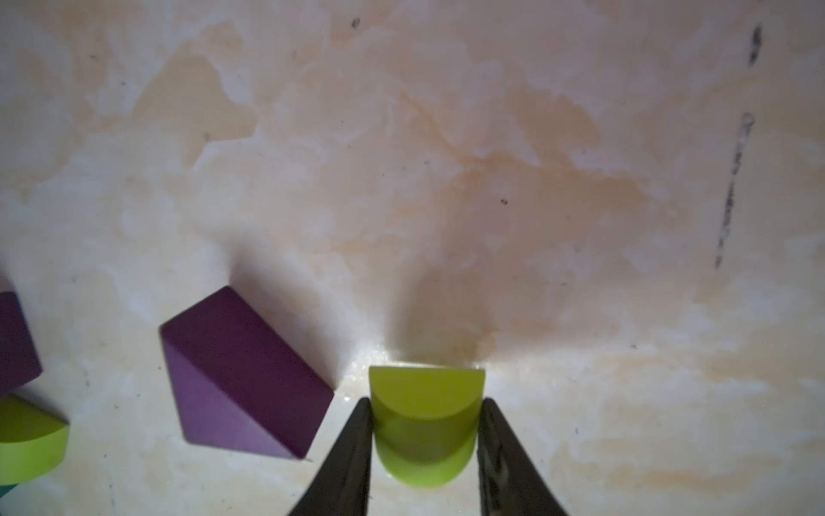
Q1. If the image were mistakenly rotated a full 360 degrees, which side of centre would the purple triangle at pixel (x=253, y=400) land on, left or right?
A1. left

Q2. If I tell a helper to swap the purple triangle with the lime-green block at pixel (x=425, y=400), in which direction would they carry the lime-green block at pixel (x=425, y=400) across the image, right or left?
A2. left

